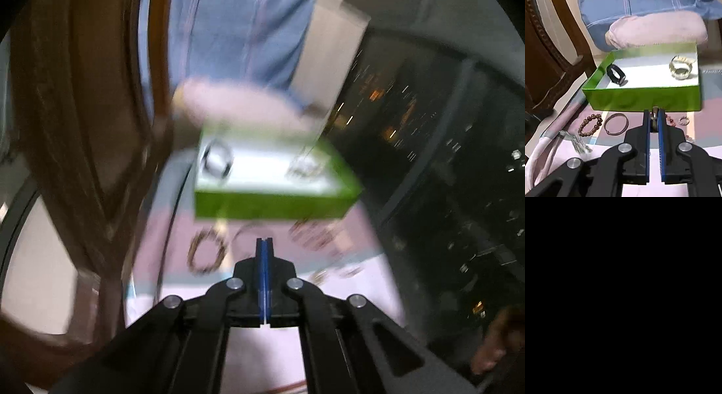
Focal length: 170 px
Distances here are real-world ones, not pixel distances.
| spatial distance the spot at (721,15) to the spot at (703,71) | 576mm |
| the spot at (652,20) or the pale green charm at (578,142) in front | the pale green charm at (578,142) |
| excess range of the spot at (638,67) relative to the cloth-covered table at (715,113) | 229mm |
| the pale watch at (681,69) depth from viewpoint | 439mm |
